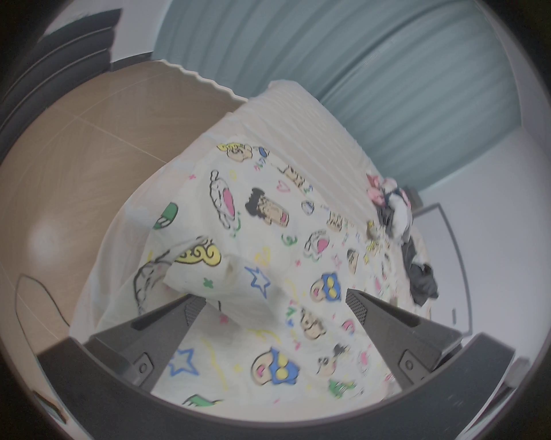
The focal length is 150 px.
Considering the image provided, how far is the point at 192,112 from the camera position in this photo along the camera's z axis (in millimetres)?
724

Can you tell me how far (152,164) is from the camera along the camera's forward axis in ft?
1.610

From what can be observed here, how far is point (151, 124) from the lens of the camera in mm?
539

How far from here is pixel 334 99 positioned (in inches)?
38.04

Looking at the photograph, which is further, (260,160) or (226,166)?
(260,160)

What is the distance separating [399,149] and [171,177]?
1.855 m

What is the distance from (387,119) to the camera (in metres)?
0.968

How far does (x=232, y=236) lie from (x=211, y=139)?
154mm

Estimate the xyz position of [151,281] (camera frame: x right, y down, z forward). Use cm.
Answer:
(-9.0, 4.5, 8.4)

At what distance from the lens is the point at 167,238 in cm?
10.6

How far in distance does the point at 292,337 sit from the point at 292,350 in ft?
0.048

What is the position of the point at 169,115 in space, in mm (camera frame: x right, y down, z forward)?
(-593, -589, 618)

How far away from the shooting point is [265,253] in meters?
0.157

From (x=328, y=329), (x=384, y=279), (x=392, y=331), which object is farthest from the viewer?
(x=384, y=279)

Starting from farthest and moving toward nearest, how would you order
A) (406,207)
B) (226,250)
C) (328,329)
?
1. (406,207)
2. (328,329)
3. (226,250)

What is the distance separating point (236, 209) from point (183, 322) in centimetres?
11.6

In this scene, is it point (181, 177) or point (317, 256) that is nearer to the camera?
point (181, 177)

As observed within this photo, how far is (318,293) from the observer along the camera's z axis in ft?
0.567

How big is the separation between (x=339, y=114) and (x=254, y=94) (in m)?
0.765

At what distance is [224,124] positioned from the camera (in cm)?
22.5

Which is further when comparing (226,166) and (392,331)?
(226,166)

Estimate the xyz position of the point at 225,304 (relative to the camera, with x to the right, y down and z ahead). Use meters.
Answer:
(-0.038, 0.065, 0.102)

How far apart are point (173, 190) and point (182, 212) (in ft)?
0.100
